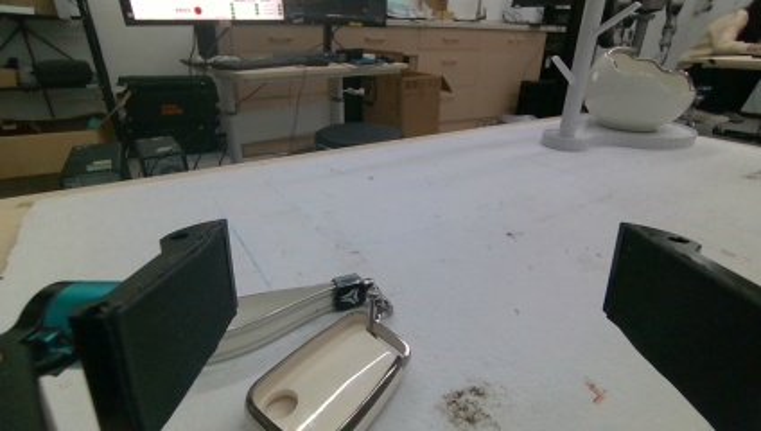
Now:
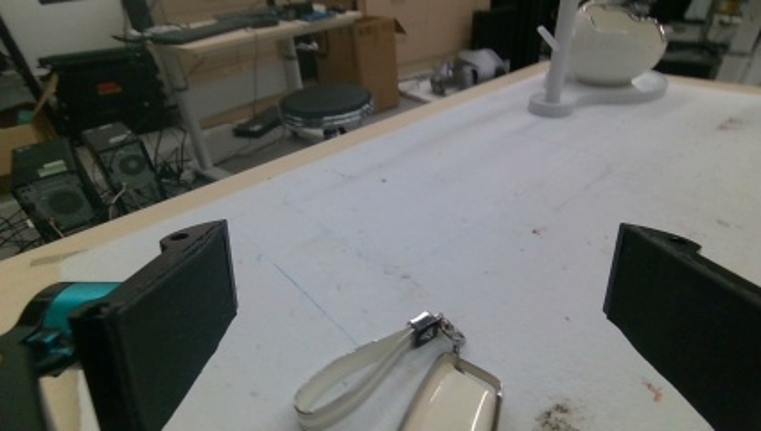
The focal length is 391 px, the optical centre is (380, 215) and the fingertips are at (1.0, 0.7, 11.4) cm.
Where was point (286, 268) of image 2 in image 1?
[240, 231]
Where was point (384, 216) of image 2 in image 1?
[358, 204]
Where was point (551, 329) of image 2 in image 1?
[494, 318]
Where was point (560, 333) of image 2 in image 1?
[504, 323]
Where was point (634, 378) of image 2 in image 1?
[576, 376]
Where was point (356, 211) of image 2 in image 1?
[332, 196]
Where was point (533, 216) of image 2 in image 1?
[513, 222]
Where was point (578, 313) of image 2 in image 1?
[532, 308]
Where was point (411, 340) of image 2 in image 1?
[331, 299]
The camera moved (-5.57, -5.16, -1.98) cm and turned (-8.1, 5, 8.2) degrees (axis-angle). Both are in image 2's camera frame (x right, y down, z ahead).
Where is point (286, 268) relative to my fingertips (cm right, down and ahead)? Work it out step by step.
In image 1: (240, 231)
Lens distortion: small
Without the rotation = (240, 231) rotated by (8.1, -5, -8.2) degrees = (200, 198)
Shift in x = 200 − 286 = -86 px
Pixels from centre = 200 − 380 = -180 px
Depth = (focal length × move right − pixels from centre × move ahead) / shift = (391 × (-5.57) − (-180) × (-1.98)) / (-86) = (-2177.87 − 356.4) / (-86) = -2534.27 / (-86) = 29.5 cm
Right of the camera = (x − centre x) × depth / focal length = (286 − 380) × 29.5 / 391 = -7.1 cm
Down from the camera = (y − centre y) × depth / focal length = (268 − 215) × 29.5 / 391 = 4.0 cm
Offset = (right, down, depth) − fingertips = (-7.1, 4.0, 29.5) − (1.0, 0.7, 11.4) = (-8.1, 3.3, 18.1) cm
Between the fingers? no
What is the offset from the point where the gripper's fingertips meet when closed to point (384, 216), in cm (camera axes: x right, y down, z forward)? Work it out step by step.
In image 1: (358, 204)
Lens distortion: small
Without the rotation = (358, 204) rotated by (8.1, -5, -8.2) degrees = (318, 154)
Shift in x = 318 − 384 = -66 px
Pixels from centre = 318 − 380 = -62 px
Depth = (focal length × move right − pixels from centre × move ahead) / shift = (391 × (-5.57) − (-62) × (-1.98)) / (-66) = (-2177.87 − 122.76) / (-66) = -2300.63 / (-66) = 34.9 cm
Right of the camera = (x − centre x) × depth / focal length = (384 − 380) × 34.9 / 391 = 0.4 cm
Down from the camera = (y − centre y) × depth / focal length = (216 − 215) × 34.9 / 391 = 0.1 cm
Offset = (right, down, depth) − fingertips = (0.4, 0.1, 34.9) − (1.0, 0.7, 11.4) = (-0.6, -0.6, 23.5) cm
Between the fingers? no
